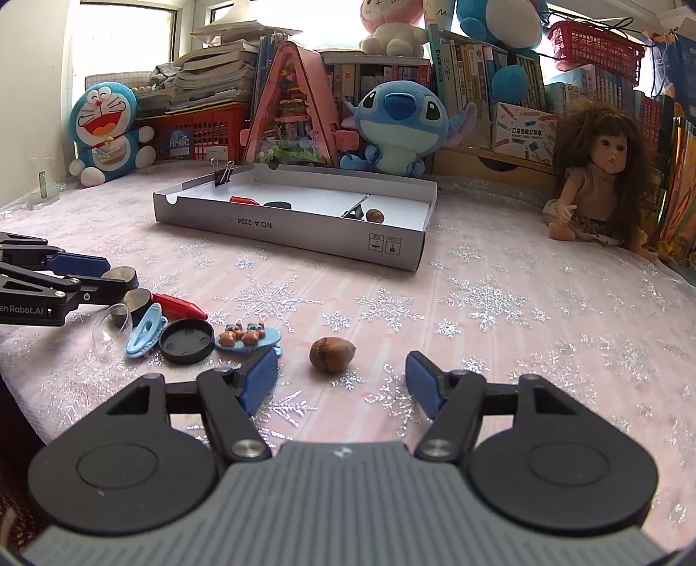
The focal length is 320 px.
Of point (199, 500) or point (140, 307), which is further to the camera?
point (140, 307)

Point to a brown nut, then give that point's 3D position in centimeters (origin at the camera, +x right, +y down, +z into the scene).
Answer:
(332, 354), at (-0.6, 3.8, 16.0)

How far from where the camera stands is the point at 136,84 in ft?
2.085

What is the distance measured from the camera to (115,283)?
181 millimetres

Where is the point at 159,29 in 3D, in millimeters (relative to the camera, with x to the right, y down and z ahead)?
(-559, -747, 637)

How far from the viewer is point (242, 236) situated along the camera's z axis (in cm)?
29.5

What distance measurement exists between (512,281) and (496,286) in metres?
0.024

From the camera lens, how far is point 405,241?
0.250 meters

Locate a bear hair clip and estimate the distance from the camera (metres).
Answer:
(249, 336), 0.161 metres

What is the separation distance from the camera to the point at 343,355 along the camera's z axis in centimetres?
16.1

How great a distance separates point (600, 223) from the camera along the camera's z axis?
0.381 meters

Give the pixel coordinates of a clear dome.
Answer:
[109,328]

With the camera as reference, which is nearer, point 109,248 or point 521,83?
point 109,248

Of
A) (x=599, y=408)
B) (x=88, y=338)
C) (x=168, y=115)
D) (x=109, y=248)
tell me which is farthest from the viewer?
(x=168, y=115)

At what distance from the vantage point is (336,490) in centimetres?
4.5

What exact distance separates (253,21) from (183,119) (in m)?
0.269

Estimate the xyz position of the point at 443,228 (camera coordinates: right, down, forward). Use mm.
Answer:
(114, -57, 361)

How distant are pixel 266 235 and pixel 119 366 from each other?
17.7cm

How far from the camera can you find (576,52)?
383mm

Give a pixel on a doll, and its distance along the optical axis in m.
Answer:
[600, 187], 0.364 m

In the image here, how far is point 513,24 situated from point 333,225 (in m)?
0.581
